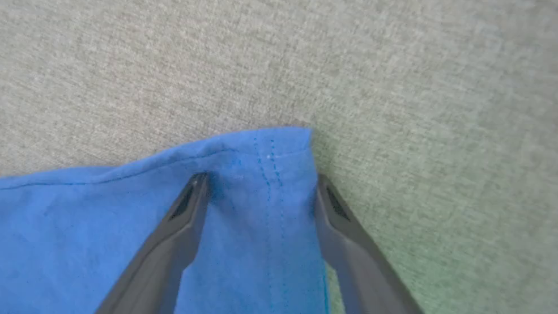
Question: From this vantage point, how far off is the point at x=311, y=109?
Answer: 92 mm.

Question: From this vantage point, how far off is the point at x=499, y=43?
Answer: 86 mm.

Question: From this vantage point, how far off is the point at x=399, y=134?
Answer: 90 mm.

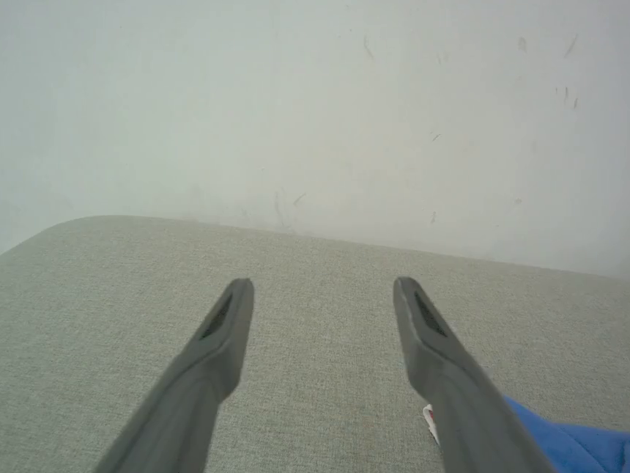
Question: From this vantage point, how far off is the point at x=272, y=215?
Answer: 653 mm.

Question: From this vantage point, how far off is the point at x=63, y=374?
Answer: 265 mm.

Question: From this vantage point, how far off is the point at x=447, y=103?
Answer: 513 mm.

